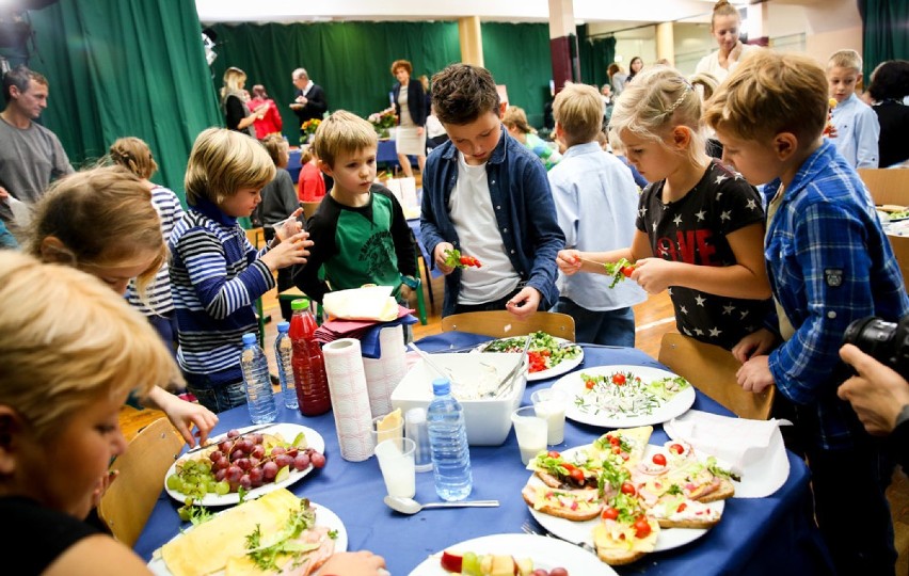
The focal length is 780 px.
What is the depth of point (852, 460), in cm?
144.9
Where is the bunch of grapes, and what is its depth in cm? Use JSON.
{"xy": [241, 465], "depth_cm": 138.0}
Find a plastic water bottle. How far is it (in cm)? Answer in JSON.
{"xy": [448, 444], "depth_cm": 127.9}
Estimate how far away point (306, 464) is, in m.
1.392
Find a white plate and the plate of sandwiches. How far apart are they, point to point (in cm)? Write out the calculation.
White plate: pixel (589, 525), depth ≈ 116.3 cm
Plate of sandwiches: pixel (627, 494), depth ≈ 118.8 cm
Offset in the image plane ≈ 7.5 cm
Depth offset = 118.8 − 116.3 = 2.5 cm
Straight-line distance = √(offset in the image plane² + depth offset²) = √(7.5² + 2.5²) = 7.9 cm
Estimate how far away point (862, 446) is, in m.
1.448
